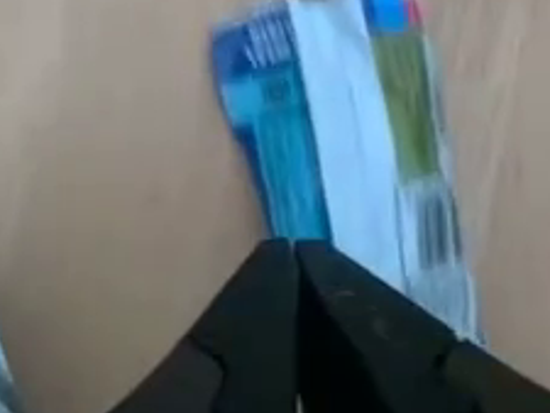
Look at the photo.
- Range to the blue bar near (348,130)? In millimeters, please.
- Roughly 143 mm.
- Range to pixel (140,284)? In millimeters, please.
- About 151 mm.
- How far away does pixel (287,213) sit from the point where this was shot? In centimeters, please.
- Maybe 14.4 cm.
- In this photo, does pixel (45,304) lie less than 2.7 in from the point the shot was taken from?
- No
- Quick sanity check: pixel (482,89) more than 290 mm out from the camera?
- No
